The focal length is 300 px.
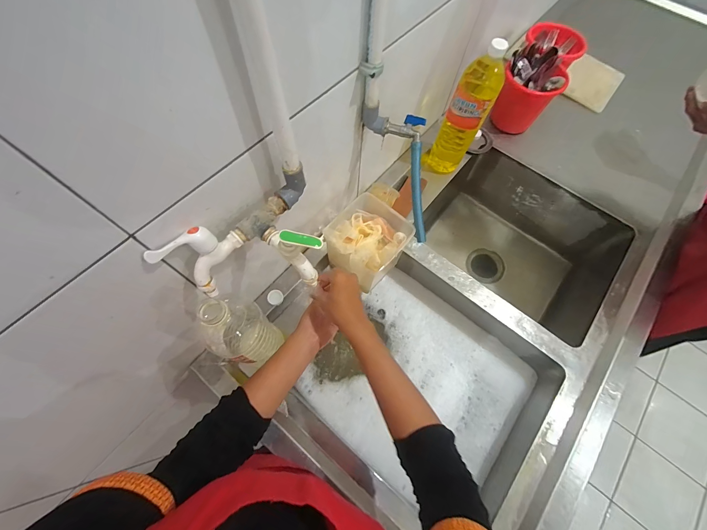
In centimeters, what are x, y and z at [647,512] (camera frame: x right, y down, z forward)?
(124.0, 104.3, 125.3)

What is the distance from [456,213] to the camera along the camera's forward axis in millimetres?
1034

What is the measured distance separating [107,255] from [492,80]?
2.275ft

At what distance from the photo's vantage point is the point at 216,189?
1.193 feet

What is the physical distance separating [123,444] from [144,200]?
53.9cm

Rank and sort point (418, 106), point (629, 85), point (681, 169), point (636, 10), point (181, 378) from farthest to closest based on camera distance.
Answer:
point (629, 85) → point (636, 10) → point (681, 169) → point (418, 106) → point (181, 378)

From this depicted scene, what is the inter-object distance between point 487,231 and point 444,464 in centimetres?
81.8

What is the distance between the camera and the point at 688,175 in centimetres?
85.3

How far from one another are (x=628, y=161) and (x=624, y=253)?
0.313 meters

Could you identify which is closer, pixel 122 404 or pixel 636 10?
pixel 122 404

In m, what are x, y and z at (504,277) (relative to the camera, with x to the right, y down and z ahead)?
(0.486, 0.040, 0.958)

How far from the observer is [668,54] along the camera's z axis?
1298 mm

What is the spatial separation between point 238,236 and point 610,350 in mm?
777

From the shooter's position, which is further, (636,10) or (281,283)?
(636,10)

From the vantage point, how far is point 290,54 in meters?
0.335

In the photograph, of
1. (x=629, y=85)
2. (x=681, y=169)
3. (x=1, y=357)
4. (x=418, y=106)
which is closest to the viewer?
(x=1, y=357)

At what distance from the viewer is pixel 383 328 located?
760mm

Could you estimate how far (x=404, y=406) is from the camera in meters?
0.388

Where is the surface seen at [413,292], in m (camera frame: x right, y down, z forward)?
(0.166, 0.077, 0.826)

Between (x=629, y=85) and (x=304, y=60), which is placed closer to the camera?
(x=304, y=60)

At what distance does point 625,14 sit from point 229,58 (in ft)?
6.273

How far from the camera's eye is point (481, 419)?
0.687 m

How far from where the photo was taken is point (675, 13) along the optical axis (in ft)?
4.039
